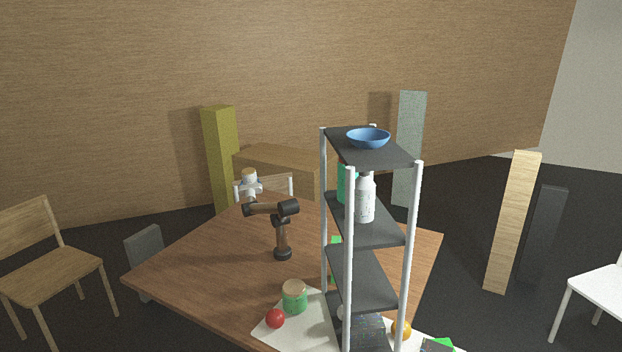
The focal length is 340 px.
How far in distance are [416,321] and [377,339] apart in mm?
1350

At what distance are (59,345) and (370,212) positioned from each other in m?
2.320

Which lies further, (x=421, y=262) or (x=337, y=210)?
(x=421, y=262)

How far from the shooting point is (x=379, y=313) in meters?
1.083

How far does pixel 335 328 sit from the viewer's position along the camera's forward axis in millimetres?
1128

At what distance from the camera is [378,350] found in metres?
1.051

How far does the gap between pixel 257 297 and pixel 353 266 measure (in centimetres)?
42.8

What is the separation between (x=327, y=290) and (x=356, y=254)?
0.242m

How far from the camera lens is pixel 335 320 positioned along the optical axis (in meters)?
1.158

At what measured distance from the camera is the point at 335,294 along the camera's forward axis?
4.169 feet

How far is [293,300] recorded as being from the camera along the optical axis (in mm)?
1169

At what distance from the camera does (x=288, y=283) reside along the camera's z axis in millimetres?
1213

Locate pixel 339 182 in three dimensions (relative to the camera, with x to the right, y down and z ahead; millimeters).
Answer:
(85, 21, 1001)

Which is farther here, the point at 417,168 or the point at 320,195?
the point at 320,195

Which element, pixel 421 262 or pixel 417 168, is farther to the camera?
pixel 421 262

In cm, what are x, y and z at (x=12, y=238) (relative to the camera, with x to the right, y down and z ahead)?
(-178.8, 37.5, 203.1)

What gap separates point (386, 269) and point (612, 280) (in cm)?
144.8

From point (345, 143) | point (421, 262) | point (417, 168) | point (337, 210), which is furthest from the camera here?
point (421, 262)

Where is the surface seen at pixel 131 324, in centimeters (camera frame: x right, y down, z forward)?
(-119.4, 98.9, 226.0)

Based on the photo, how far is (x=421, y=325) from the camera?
2.198 metres

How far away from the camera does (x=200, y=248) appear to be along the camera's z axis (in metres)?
1.576

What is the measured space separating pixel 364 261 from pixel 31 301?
1.887 meters

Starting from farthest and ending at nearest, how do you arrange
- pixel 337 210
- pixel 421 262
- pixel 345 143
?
pixel 421 262, pixel 337 210, pixel 345 143
